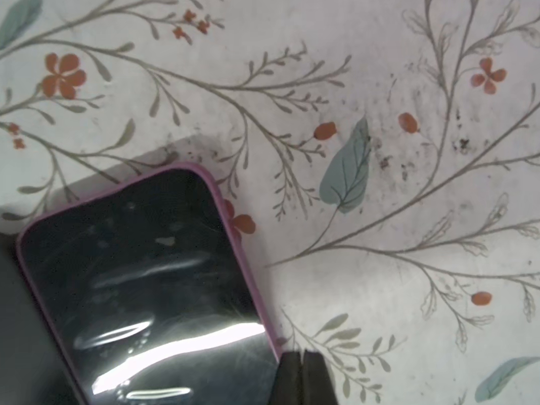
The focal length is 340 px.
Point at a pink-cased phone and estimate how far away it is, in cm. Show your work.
Position in the image: (146, 304)
Endpoints: (72, 382), (257, 305)
Size in the image = √((257 - 72)² + (382 - 305)²) = 200 px
True size ≈ 7.3 cm
Depth = focal length · true size / size in the image = 340 · 7.3 / 200 = 12.4 cm
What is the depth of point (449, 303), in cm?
13.4
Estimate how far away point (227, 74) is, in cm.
12.1
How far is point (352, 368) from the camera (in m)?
0.136
